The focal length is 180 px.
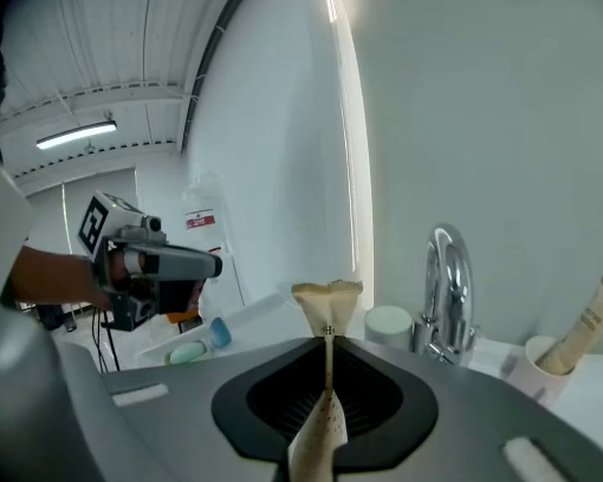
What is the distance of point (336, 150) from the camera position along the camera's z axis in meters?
0.438

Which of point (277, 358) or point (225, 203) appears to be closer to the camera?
point (277, 358)

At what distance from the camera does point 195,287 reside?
0.683 feet

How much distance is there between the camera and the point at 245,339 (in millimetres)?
409

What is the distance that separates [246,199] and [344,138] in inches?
20.60

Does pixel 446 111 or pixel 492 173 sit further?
pixel 446 111

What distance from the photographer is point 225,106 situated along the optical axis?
93.8 centimetres

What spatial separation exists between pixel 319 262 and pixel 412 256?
24.9 cm

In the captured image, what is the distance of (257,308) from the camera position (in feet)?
1.750

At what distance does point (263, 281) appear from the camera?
84.2cm

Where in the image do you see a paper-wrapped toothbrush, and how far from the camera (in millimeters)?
(329, 304), 112 millimeters

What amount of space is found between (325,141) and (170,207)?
137.78 inches

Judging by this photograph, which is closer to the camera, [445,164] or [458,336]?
[458,336]

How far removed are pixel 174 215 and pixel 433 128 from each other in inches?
146.31

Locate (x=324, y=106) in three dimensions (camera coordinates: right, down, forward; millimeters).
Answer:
(48, -349, 405)

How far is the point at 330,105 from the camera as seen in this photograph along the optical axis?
1.367 ft

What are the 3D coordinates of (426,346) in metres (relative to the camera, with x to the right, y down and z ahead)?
(0.189, 0.166, 0.208)

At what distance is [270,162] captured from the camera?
59.4 centimetres
